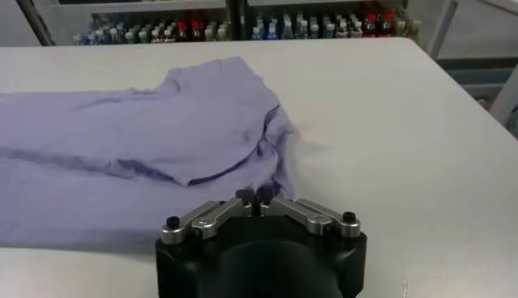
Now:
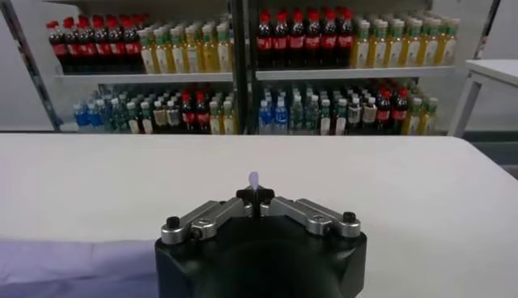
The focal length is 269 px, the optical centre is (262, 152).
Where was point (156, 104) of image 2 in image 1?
[153, 33]
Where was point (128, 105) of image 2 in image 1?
[126, 35]
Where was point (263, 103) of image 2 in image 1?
[255, 29]
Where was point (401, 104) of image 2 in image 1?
[385, 27]
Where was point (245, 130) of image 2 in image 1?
hidden
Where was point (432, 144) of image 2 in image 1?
[384, 43]
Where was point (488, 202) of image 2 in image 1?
[407, 74]
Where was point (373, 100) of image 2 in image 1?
[359, 24]
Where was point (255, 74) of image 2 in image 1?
[247, 1]
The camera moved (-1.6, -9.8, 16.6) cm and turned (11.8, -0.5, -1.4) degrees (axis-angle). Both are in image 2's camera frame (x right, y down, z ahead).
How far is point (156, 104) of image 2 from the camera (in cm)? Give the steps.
In image 1: (153, 33)
Lens distortion: small
Corrected for the turn = (153, 33) rotated by (-11.8, 0.5, 1.4) degrees = (165, 92)
Parallax in y = 92 − 104 = -12 px
Pixels from centre = 92 − 152 = -60 px
Depth = (focal length × move down − pixels from centre × move ahead) ÷ parallax = (269 × (-9.8) − (-60) × 16.6) ÷ (-12) = (-2636.2 − (-996)) ÷ (-12) = -1640.2 ÷ (-12) = 136.7 cm
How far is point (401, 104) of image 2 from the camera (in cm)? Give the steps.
In image 1: (385, 27)
Lens distortion: small
Corrected for the turn = (385, 27) rotated by (-11.8, 0.5, 1.4) degrees = (382, 92)
Parallax in x = 382 − 401 = -19 px
Pixels from centre = 382 − 262 = 120 px
Depth = (focal length × move right − pixels from centre × move ahead) ÷ parallax = (269 × (-1.6) − 120 × 16.6) ÷ (-19) = (-430.4 − 1992) ÷ (-19) = -2422.4 ÷ (-19) = 127.5 cm
